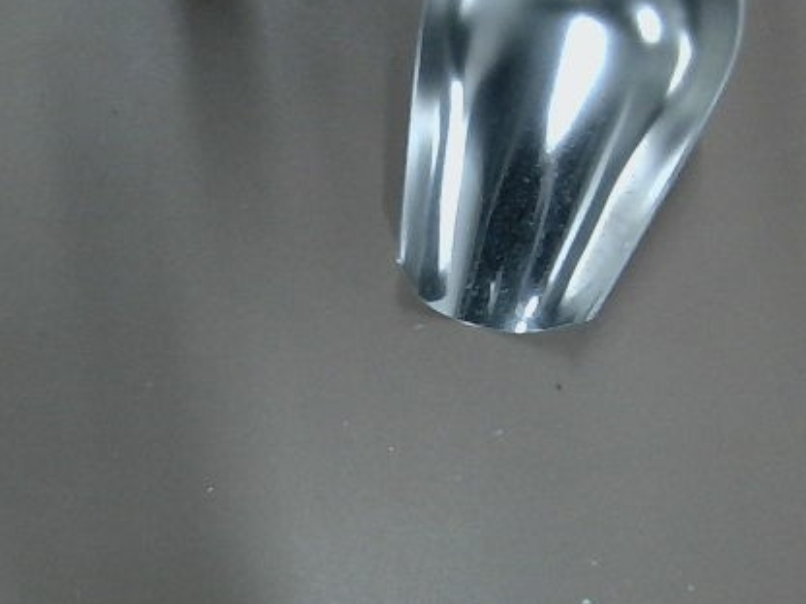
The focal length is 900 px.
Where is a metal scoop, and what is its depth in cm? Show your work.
Location: (582, 28)
Opposite edges: (416, 95), (704, 127)
Span in pixels = √((704 - 416)² + (127 - 95)²) = 290 px
Actual span ≈ 9.2 cm
Distance from the camera = focal length × actual span / span in pixels = 900 × 9.2 / 290 = 28.6 cm
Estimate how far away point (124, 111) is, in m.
0.315
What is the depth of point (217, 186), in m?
0.316
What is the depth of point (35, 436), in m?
0.323
